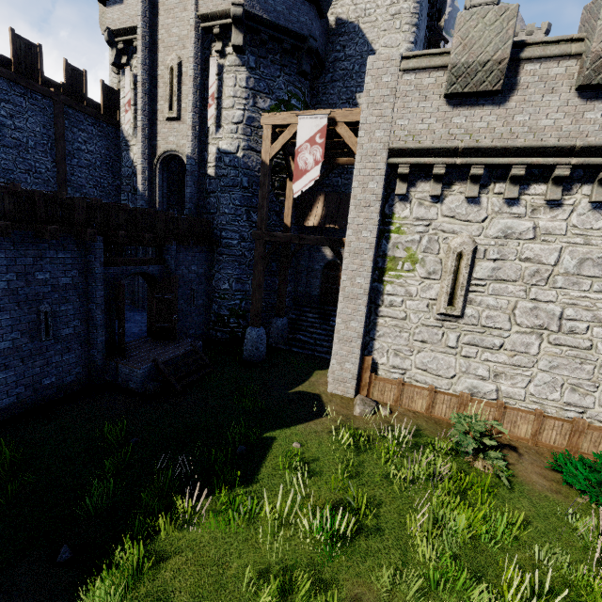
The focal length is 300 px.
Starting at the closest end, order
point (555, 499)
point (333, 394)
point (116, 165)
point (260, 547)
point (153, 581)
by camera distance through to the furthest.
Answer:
1. point (153, 581)
2. point (260, 547)
3. point (555, 499)
4. point (333, 394)
5. point (116, 165)

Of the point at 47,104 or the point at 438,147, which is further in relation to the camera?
the point at 47,104

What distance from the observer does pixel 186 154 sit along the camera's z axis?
45.4 feet

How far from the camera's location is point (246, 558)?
4.91m

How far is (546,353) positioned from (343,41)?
16630mm

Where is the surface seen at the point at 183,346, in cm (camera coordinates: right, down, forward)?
(-452, 176, 1161)

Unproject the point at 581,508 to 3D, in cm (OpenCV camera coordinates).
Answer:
(645, 476, 691)

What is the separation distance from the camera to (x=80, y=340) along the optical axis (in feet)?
30.3

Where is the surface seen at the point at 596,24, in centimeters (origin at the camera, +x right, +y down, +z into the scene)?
(676, -631, 688)

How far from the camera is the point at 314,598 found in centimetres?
444

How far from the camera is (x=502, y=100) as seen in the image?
8023mm

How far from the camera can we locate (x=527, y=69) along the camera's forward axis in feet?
25.5

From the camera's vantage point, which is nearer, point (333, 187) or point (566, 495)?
point (566, 495)

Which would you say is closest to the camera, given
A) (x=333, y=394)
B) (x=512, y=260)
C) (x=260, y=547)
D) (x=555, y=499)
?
(x=260, y=547)

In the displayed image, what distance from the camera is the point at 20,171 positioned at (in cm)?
1283

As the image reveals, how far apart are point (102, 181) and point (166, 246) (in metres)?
8.10

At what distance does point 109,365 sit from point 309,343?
28.1 ft

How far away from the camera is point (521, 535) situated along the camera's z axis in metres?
6.00

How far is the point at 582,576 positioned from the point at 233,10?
63.7ft

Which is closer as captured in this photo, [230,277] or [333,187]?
[230,277]

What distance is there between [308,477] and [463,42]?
1136 centimetres

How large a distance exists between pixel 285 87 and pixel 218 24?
3.49m

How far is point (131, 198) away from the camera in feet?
52.5
